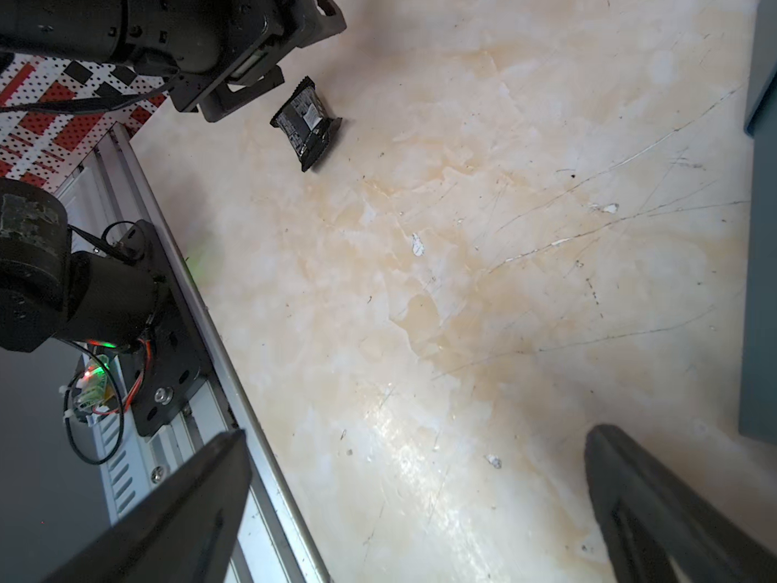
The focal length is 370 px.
Left of the end effector or right of it, where's the black cookie packet at (305,121)?
Left.
I'd like the distance from the camera to the black cookie packet at (305,121). Use inches.
12 in.
